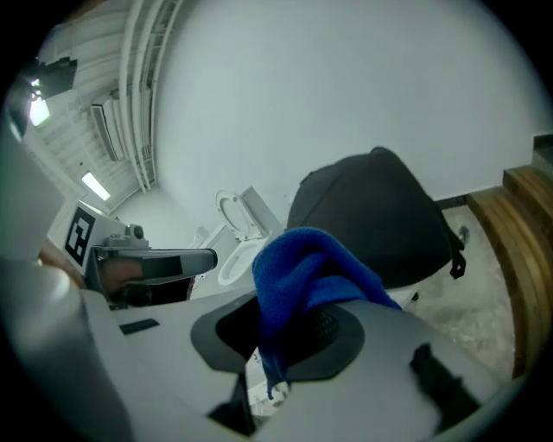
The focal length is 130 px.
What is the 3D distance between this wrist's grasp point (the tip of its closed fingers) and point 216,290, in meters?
1.879

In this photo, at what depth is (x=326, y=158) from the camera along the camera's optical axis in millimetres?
808

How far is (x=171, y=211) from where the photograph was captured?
3.144 metres

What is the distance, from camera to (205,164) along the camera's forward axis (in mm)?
1452

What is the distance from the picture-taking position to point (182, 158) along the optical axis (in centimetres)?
158.9

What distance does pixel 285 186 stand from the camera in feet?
3.711

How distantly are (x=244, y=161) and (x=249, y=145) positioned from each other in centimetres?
18.6

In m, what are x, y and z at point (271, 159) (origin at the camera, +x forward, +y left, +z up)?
(1.018, 0.044, 0.505)

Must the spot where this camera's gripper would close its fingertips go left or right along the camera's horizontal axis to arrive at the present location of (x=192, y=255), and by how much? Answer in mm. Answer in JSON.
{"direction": "left", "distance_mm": 77}

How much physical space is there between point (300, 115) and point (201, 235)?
7.967 ft

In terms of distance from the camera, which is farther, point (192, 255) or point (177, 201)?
point (177, 201)

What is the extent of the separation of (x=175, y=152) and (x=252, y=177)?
148.2cm

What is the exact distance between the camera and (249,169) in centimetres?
119.9

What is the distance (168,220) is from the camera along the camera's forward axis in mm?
3057

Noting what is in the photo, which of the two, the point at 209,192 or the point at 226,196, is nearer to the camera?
the point at 226,196

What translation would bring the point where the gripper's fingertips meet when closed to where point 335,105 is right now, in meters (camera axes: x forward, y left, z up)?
(0.448, -0.335, 0.696)

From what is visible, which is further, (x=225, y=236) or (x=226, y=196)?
(x=225, y=236)

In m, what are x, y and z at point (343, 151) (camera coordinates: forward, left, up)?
(0.717, -0.419, 0.436)

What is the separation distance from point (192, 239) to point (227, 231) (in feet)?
8.372

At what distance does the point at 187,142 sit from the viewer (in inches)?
52.57

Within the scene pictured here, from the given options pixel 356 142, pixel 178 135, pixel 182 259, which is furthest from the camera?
pixel 178 135

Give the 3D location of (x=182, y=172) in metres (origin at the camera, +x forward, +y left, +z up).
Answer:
(1.820, 1.562, 0.801)

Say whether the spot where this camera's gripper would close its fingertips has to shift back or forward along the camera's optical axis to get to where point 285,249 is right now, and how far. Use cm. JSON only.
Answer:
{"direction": "back", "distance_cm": 2.5}

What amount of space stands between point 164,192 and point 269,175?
372.5 centimetres

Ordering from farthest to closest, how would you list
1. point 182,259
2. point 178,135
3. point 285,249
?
point 178,135 → point 182,259 → point 285,249

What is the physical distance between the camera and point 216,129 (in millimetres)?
1050

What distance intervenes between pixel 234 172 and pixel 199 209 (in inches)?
63.90
